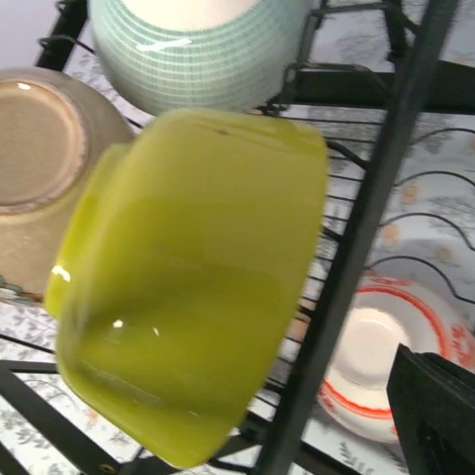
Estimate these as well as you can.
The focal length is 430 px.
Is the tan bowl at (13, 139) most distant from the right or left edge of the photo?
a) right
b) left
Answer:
a) right
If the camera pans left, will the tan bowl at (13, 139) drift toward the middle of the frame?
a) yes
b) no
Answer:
a) yes
